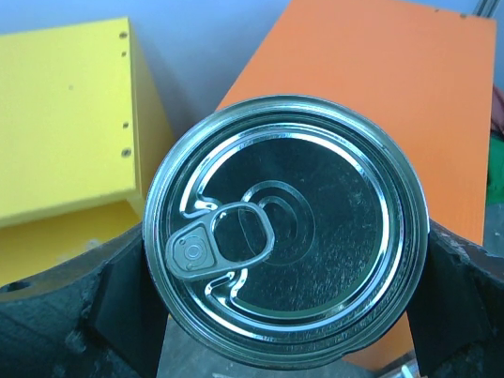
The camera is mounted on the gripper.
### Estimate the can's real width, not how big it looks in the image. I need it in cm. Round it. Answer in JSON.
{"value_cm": 8}

